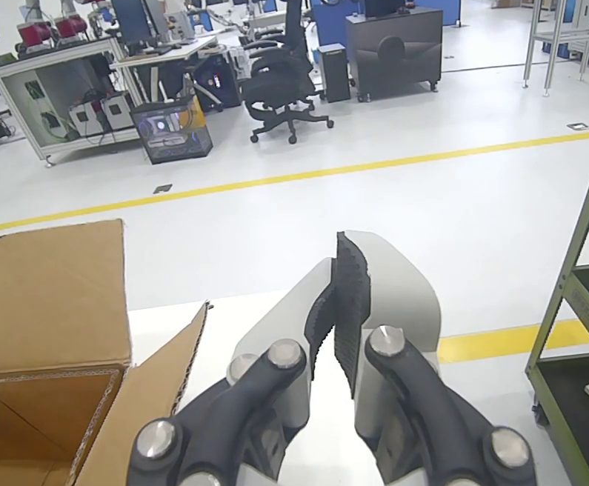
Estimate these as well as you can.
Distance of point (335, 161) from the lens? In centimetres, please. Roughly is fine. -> about 242 centimeters
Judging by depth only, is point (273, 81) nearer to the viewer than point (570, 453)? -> no
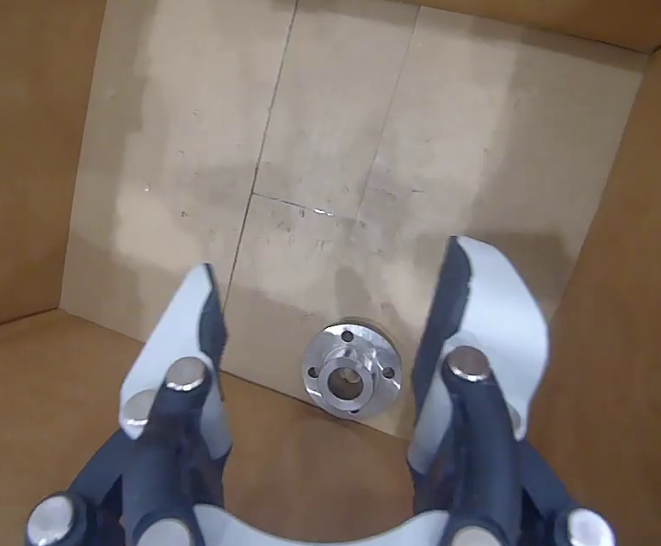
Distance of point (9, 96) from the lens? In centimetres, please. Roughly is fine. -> about 20 centimeters
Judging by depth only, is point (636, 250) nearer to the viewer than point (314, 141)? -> yes
